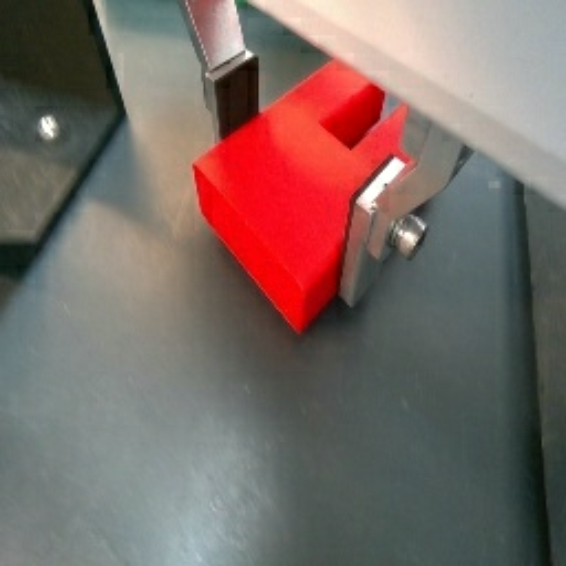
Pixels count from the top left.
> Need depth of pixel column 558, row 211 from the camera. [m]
It's about 0.145 meters away.
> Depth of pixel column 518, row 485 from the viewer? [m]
It's 0.115 meters away.
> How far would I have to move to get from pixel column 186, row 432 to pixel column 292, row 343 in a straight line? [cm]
Approximately 4.6 centimeters.
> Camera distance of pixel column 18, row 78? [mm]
About 189 millimeters.
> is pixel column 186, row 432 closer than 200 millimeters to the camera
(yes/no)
yes
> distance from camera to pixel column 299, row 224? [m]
0.131 meters.
